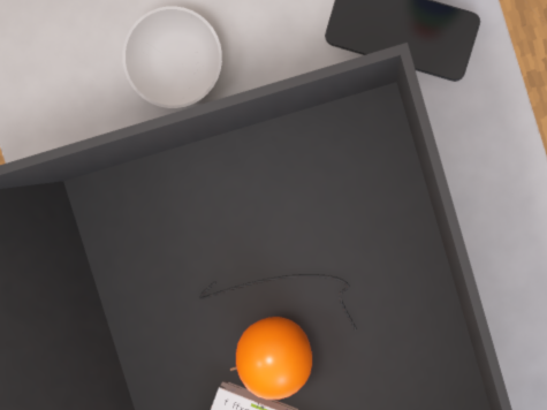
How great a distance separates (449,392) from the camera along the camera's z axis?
0.696 m

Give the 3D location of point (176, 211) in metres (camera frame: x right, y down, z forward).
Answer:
(-0.106, 0.007, 0.730)

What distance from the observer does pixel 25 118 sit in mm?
753

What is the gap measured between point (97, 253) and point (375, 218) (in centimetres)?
31.4

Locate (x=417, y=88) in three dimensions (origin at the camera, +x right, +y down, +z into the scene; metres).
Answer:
(0.106, -0.086, 0.461)

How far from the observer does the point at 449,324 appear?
2.260 feet

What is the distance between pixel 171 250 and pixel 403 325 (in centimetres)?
27.1

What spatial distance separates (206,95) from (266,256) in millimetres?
189

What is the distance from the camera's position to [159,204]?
2.405ft

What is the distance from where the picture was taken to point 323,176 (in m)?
0.698

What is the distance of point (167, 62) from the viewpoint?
71.5cm

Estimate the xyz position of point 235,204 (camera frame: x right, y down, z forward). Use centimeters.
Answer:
(-4.1, -0.1, 71.8)

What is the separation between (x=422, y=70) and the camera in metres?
0.663

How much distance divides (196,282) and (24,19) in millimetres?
348

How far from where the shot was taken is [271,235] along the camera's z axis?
28.12 inches

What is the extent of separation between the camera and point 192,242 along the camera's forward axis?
2.397 feet
